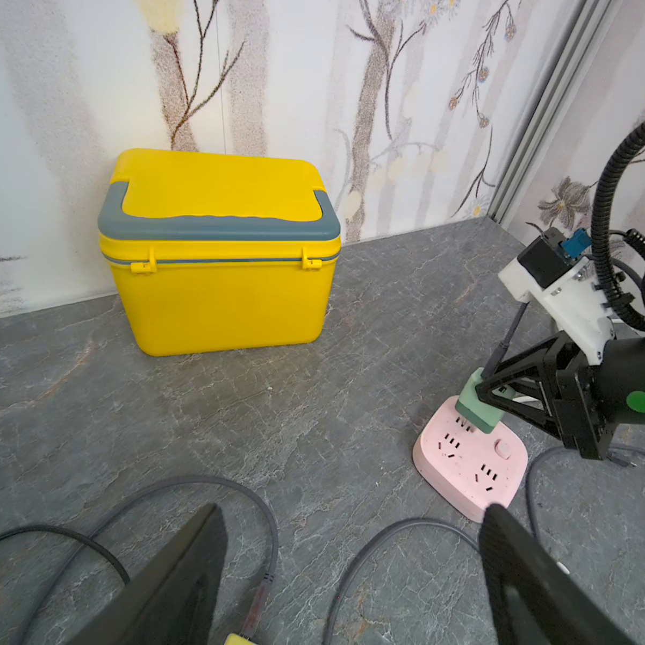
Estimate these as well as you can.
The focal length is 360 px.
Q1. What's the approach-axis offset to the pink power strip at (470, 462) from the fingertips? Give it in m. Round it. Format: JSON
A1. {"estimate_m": 0.19}

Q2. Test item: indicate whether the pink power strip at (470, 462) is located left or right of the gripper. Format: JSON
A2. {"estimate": "right"}

